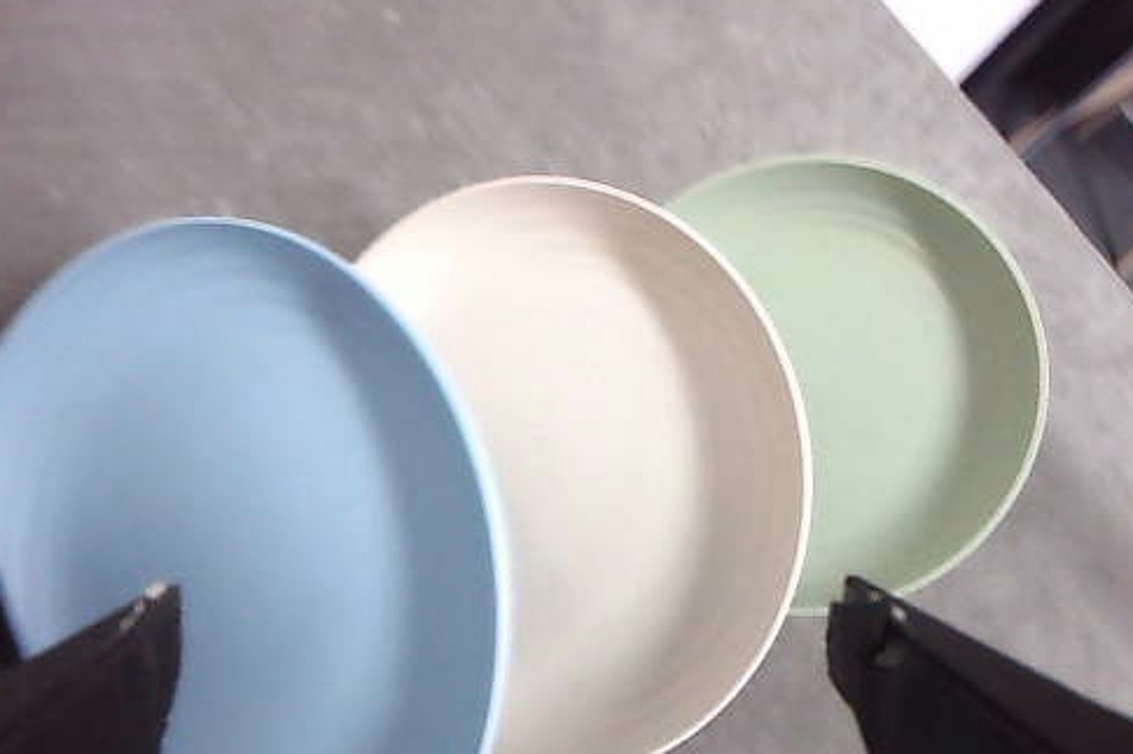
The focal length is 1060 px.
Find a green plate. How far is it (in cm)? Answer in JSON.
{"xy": [905, 313], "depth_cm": 46.8}
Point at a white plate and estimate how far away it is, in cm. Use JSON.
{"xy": [620, 367], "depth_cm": 36.6}
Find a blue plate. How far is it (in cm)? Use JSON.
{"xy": [204, 414], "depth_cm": 31.8}
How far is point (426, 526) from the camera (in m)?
0.270
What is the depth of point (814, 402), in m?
0.478
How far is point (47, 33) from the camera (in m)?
0.521
